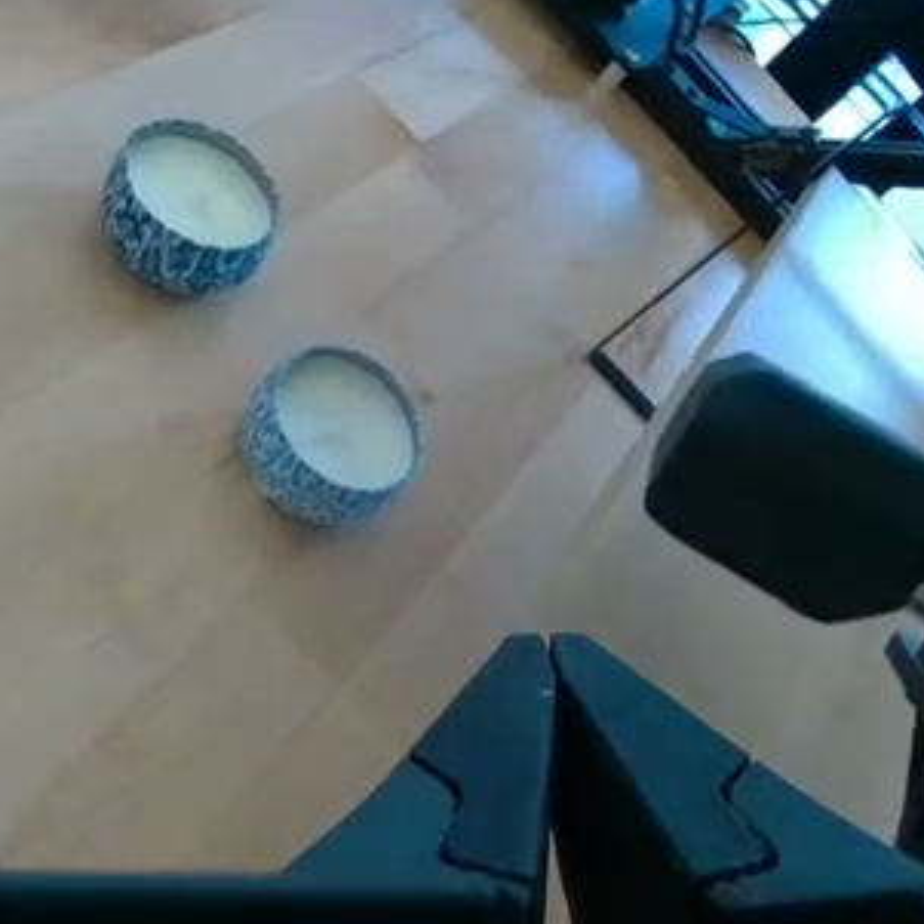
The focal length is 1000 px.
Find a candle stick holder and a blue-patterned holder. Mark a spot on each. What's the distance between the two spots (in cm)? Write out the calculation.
Candle stick holder: pixel (188, 188), depth ≈ 36.1 cm
Blue-patterned holder: pixel (198, 268), depth ≈ 35.2 cm
Gap across the image ≈ 3.2 cm
Depth gap = 36.1 − 35.2 = 0.9 cm
Distance = √(gap across the image² + depth gap²) = √(3.2² + 0.9²) = 3.3 cm
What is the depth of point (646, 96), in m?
0.61
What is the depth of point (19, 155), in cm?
36.3
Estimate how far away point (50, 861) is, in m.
0.27
